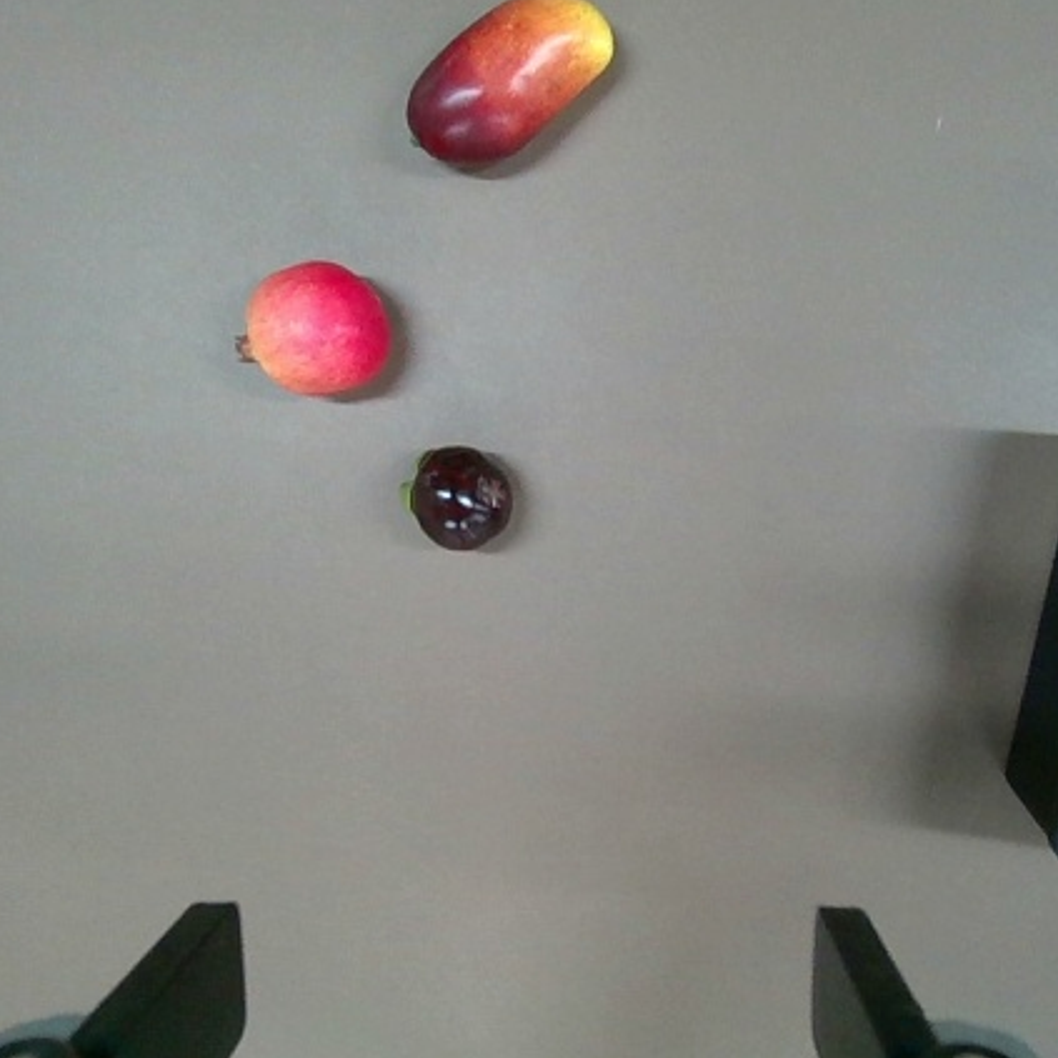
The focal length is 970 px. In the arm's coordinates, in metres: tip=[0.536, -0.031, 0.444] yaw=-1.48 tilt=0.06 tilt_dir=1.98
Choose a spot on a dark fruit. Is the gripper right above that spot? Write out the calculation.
Dark fruit: at (461, 493)
Going straight down, the gripper lands at: (616, 612)
Gap right in the picture ≈ -0.085 m
Gap up in the picture ≈ 0.076 m
Picture right, in the arm's axes = (cos(yaw), sin(yaw)) = (cos(-1.48), sin(-1.48)) = (0.091, -0.996)
Picture up, in the arm's axes = (-sin(yaw), cos(yaw)) = (0.996, 0.091)
Move = gap right * picture right + gap up * picture up = -0.085 * (0.091, -0.996) + 0.076 * (0.996, 0.091) = (0.068, 0.092) m
New position = tip + move = (0.536, -0.031) + (0.068, 0.092) = (0.604, 0.061) m
Distance to move = sqrt(0.068^2 + 0.092^2) = 0.114 m
Lined up (within 0.02 m)? 0.114 >= 0.02, so no
